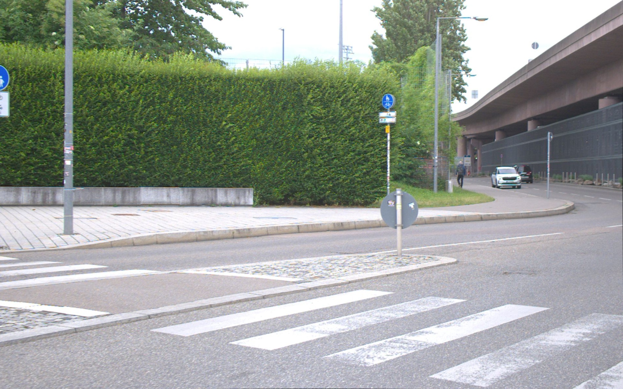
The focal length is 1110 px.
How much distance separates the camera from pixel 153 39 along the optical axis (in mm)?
31781

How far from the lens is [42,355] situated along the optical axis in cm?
881

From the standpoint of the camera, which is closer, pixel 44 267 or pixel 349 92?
pixel 44 267

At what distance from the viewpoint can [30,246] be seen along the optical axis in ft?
61.0

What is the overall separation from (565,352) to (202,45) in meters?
25.8

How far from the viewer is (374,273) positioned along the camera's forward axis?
49.1 ft

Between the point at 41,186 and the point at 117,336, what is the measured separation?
19344 millimetres

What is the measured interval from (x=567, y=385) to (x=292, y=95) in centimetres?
2337

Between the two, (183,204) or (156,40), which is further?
(156,40)

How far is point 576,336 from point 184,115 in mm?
20698

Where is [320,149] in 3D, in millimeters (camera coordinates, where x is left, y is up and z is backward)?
(-303, 1140, -31092)

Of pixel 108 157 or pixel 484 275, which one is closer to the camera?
pixel 484 275

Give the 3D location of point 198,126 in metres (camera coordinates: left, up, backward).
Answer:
(2.98, 1.71, -29.75)

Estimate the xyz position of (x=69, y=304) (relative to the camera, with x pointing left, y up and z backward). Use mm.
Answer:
(2432, -1147, -11255)

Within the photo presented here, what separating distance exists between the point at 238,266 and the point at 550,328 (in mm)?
6174

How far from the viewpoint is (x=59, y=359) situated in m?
8.63

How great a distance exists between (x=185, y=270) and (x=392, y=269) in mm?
2863

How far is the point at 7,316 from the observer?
10.4 meters

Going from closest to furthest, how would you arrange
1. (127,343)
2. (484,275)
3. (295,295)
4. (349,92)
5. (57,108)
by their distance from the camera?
(127,343) → (295,295) → (484,275) → (57,108) → (349,92)

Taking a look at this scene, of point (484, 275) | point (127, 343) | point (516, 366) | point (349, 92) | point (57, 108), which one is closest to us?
point (516, 366)

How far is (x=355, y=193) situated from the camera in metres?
31.9

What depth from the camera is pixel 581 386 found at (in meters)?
7.83

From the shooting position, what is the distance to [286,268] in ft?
50.4
